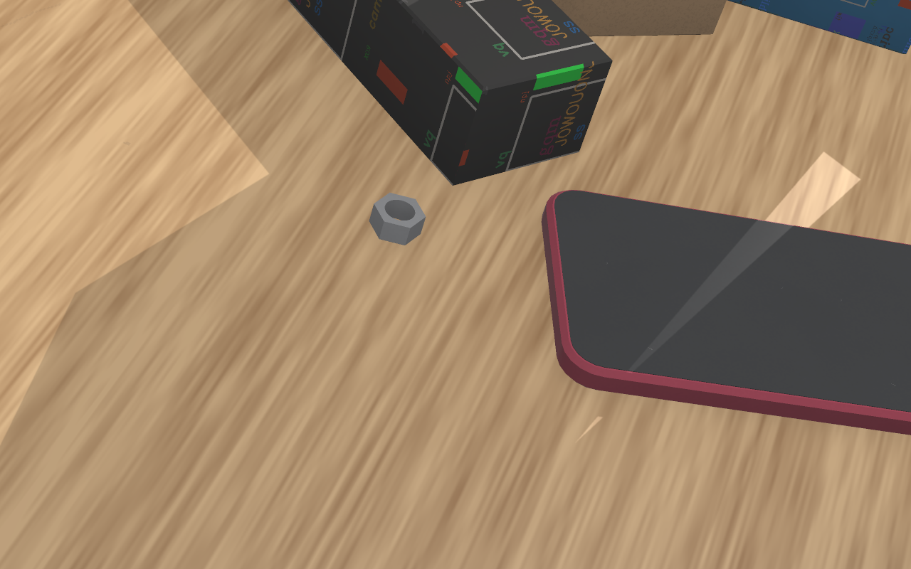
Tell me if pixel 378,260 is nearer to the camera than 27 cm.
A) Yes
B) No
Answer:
B) No
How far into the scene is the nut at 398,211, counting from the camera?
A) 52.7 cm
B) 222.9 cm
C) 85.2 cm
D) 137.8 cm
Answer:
A) 52.7 cm
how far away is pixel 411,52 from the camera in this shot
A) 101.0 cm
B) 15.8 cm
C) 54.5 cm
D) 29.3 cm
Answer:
C) 54.5 cm
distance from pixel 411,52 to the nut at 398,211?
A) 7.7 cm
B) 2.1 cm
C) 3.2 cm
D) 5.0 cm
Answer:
D) 5.0 cm
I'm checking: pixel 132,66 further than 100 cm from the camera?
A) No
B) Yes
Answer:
A) No
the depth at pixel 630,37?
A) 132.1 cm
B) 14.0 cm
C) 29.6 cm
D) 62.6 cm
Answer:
D) 62.6 cm
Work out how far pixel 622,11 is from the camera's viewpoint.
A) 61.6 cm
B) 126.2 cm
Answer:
A) 61.6 cm
